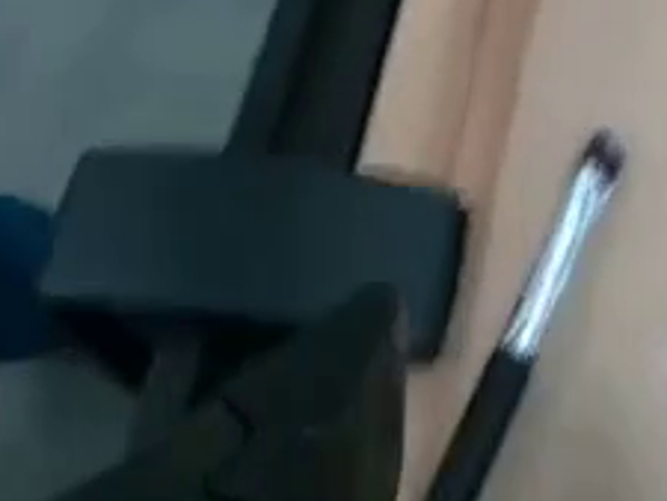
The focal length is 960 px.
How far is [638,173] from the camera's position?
0.483 ft

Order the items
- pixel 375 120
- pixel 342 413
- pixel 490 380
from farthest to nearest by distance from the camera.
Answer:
pixel 375 120, pixel 490 380, pixel 342 413

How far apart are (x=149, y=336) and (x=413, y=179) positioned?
46 millimetres

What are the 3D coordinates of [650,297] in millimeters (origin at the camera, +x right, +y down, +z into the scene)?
(47, 7, 139)

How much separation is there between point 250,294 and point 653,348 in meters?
0.058

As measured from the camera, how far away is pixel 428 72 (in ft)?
0.532

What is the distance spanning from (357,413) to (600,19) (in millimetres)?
108

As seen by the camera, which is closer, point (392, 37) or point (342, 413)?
point (342, 413)

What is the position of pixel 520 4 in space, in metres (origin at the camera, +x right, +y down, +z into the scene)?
(0.033, -0.044, 0.165)

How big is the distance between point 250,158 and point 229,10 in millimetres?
58

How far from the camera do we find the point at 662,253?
0.141 metres

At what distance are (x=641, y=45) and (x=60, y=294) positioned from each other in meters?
0.101

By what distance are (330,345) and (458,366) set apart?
0.056 m

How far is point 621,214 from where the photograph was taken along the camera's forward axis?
0.145 metres

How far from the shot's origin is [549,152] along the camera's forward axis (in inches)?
5.96

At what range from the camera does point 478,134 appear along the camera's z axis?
155mm

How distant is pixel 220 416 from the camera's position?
0.245ft

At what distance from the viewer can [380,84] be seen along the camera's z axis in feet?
0.538

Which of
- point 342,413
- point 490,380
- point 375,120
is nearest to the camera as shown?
point 342,413

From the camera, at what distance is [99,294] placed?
0.146 meters

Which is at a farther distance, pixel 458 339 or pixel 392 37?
pixel 392 37

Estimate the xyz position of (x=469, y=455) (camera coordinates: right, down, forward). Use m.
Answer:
(0.018, 0.027, 0.130)
